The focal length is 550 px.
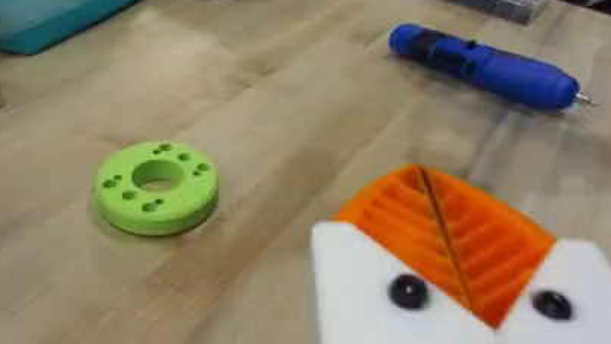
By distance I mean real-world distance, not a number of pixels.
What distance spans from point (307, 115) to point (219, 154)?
0.349 feet

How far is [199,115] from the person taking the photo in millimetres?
506

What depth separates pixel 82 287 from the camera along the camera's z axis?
34.2 cm

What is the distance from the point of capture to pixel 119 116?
1.602 feet

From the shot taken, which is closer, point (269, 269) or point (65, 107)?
point (269, 269)

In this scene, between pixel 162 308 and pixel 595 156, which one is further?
pixel 595 156

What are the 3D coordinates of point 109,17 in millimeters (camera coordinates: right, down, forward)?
(-232, -183, 639)

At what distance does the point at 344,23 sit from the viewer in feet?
2.32

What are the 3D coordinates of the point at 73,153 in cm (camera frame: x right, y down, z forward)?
(-18.9, -1.5, 44.1)

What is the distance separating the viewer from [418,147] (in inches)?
20.03

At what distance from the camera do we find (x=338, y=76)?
595mm

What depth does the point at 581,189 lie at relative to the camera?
49.0 centimetres

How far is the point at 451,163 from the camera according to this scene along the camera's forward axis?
49.6 cm

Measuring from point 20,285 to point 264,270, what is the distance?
0.504 feet

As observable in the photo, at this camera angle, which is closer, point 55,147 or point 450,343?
point 450,343

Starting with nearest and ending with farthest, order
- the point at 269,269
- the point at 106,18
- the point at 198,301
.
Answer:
the point at 198,301
the point at 269,269
the point at 106,18

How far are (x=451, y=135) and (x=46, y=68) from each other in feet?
1.32

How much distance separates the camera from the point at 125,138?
1.528 feet

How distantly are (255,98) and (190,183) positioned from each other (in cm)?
16.4

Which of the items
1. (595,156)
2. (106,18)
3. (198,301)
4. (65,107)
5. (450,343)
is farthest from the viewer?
(106,18)

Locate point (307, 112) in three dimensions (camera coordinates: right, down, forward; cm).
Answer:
(0.1, -5.8, 53.1)

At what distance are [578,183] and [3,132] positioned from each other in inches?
19.65

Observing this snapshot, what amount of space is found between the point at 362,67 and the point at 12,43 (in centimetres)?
36.5
